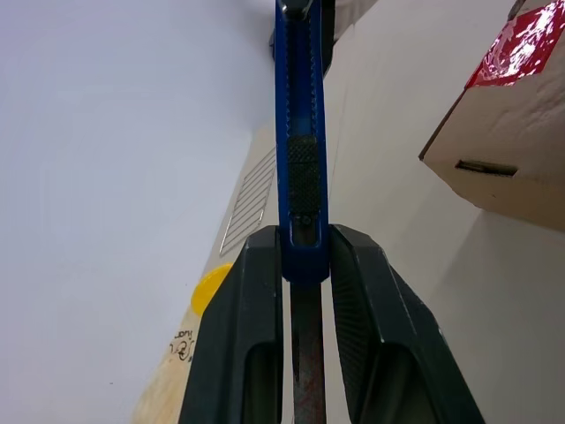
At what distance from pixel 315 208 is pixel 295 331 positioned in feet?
0.111

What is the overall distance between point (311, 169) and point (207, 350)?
0.056 m

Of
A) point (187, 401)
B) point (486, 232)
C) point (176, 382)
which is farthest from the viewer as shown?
point (176, 382)

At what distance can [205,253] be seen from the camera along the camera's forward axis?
707 millimetres

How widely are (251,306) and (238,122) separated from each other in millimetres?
807

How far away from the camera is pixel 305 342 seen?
93mm

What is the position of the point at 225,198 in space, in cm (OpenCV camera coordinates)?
(-12.5, -3.1, 78.0)

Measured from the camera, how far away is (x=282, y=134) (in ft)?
0.328

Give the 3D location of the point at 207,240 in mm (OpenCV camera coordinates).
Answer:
(-155, 59, 722)

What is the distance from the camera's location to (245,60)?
85.1 centimetres

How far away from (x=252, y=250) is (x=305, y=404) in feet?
0.147

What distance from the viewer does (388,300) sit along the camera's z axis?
6.4 cm

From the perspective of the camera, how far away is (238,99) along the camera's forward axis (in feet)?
2.746

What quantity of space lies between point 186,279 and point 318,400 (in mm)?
605

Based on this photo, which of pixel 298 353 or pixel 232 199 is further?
pixel 232 199

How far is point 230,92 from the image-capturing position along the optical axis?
831mm

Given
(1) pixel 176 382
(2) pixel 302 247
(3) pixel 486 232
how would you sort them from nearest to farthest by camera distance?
(2) pixel 302 247 → (3) pixel 486 232 → (1) pixel 176 382

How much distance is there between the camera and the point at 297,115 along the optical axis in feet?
0.333

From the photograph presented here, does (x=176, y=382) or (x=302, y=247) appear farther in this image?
(x=176, y=382)

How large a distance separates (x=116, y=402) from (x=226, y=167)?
0.497 m

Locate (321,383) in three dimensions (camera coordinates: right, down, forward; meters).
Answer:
(0.011, 0.046, 0.092)

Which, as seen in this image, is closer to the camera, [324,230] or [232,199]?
[324,230]

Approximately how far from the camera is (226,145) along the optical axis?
0.810 metres
